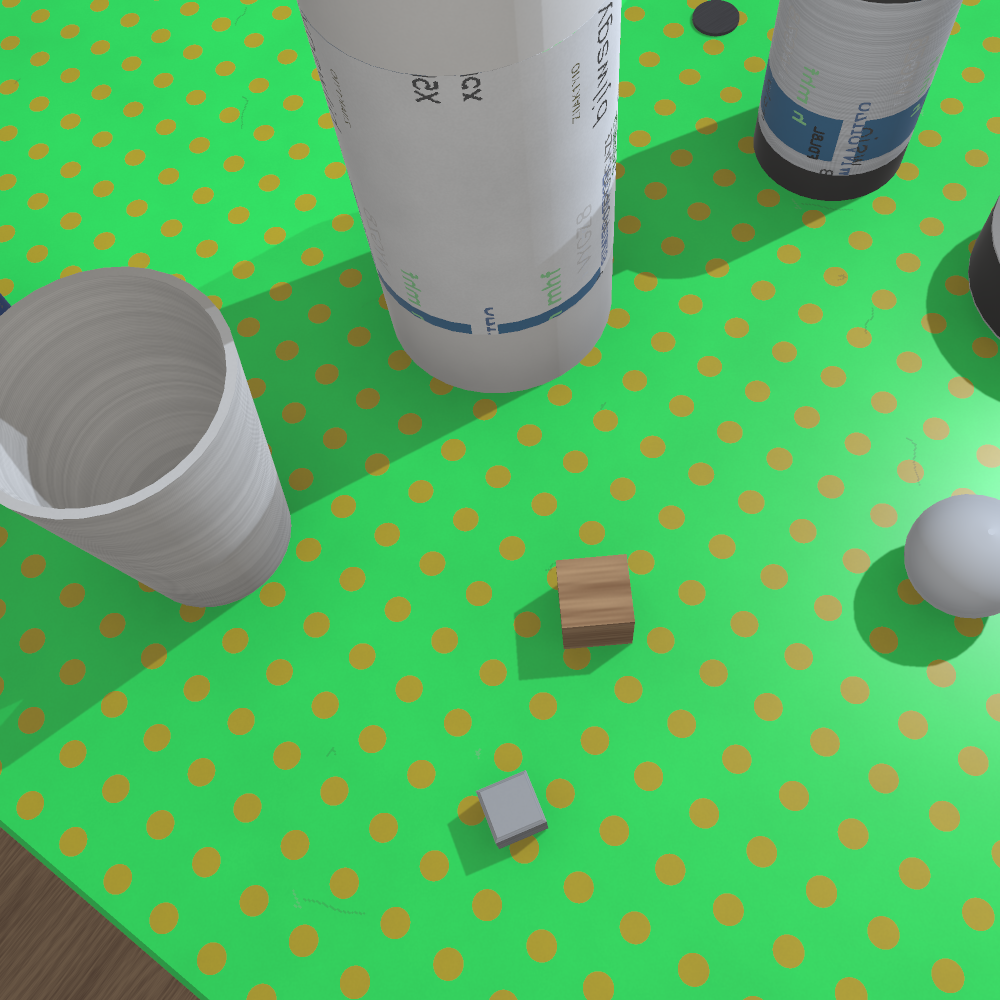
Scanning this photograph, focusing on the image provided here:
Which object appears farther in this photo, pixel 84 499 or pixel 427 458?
pixel 427 458

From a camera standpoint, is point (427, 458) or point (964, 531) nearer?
point (964, 531)

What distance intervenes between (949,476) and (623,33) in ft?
0.81

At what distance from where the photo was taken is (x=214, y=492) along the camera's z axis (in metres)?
0.30

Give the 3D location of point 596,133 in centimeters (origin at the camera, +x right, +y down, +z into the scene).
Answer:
(2.8, -10.6, 30.8)

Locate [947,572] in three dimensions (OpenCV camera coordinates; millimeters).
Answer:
(138, 22, 329)

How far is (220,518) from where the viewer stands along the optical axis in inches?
12.42

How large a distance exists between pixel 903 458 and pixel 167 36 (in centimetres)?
38.0

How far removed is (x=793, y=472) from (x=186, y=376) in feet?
0.70

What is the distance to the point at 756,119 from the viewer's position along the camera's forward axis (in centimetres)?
45.1

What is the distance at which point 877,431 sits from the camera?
386 mm

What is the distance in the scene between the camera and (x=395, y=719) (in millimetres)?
355

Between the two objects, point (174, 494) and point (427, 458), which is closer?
point (174, 494)

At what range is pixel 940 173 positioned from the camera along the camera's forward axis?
432 millimetres

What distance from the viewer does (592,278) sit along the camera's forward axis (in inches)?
14.51

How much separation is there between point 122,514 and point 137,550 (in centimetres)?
3.0

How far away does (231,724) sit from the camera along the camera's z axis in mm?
359
